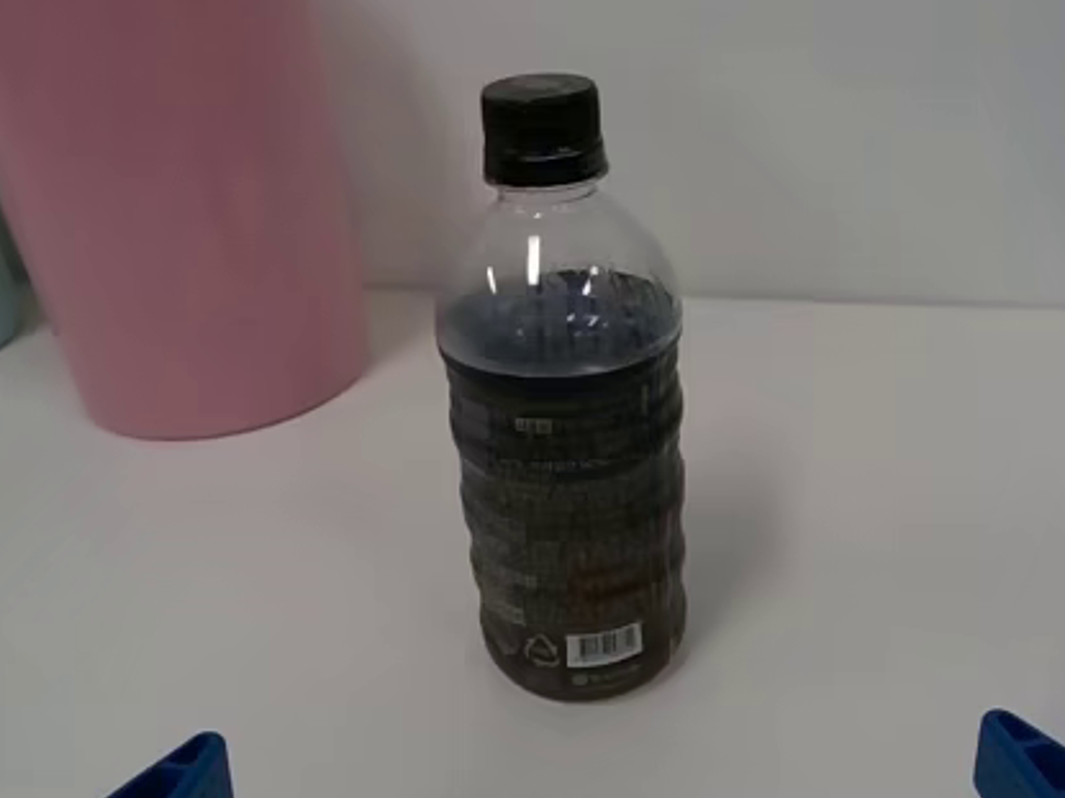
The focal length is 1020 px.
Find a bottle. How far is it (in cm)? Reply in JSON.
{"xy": [565, 411], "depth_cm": 26.4}
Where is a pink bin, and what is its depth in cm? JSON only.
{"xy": [186, 152], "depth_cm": 41.3}
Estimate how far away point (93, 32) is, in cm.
37.8
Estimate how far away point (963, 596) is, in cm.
35.6
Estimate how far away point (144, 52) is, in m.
0.387
